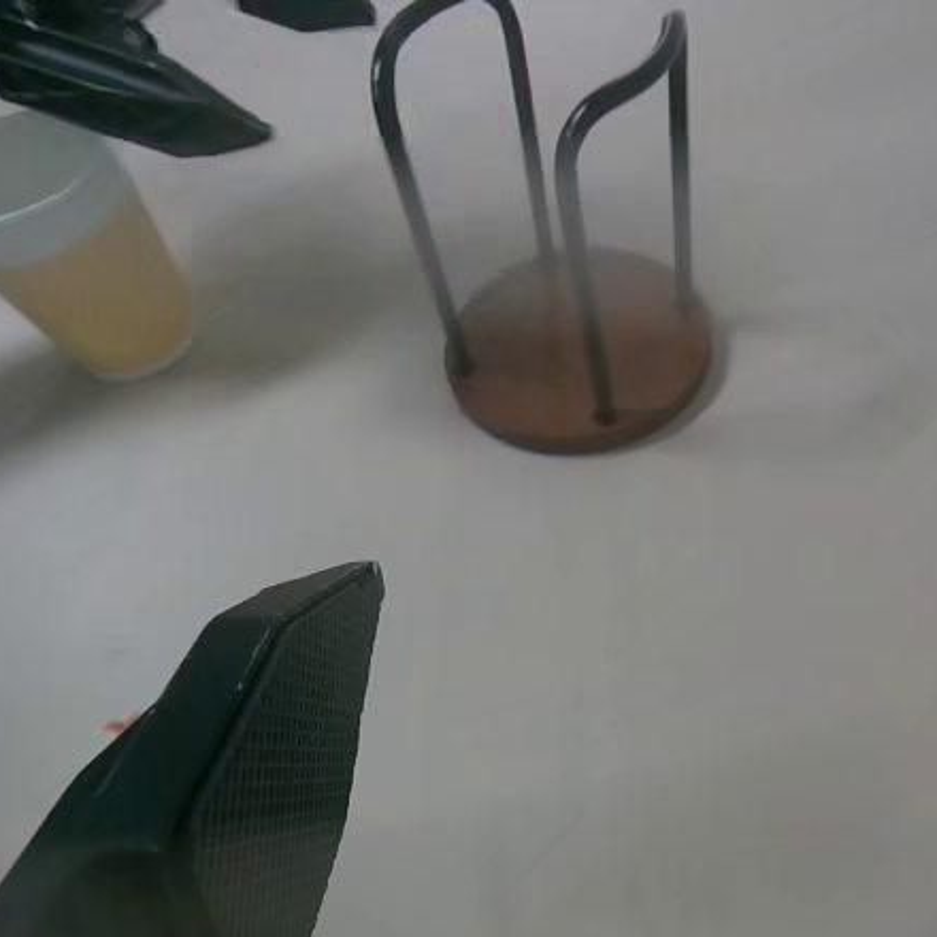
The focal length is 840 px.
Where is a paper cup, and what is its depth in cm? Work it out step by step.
Pixel: (81, 233)
Edges: (12, 304), (125, 170)
Apparent size = sqrt((125 - 12)**2 + (304 - 170)**2) = 175 px
Real size ~ 6.8 cm
Depth = focal length * real size / apparent size = 840 * 6.8 / 175 = 32.6 cm
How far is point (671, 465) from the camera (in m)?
0.305
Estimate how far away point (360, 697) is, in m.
0.094
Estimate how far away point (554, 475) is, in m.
0.305
